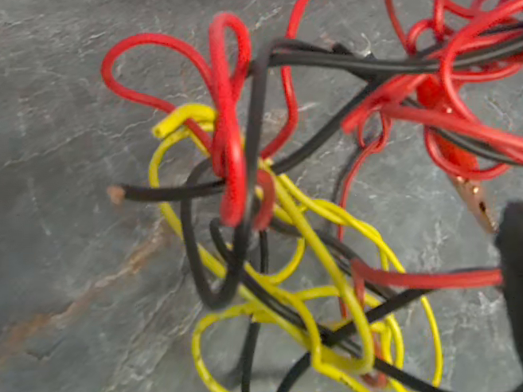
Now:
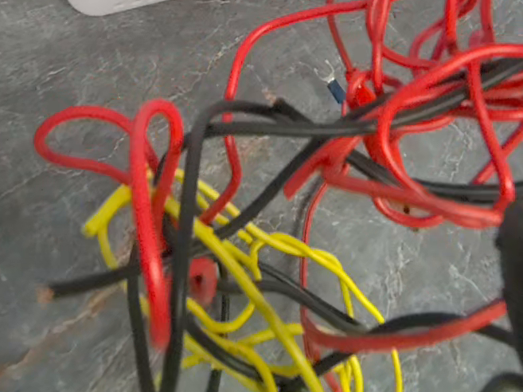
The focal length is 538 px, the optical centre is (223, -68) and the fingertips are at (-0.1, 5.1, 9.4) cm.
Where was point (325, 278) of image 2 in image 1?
[366, 246]
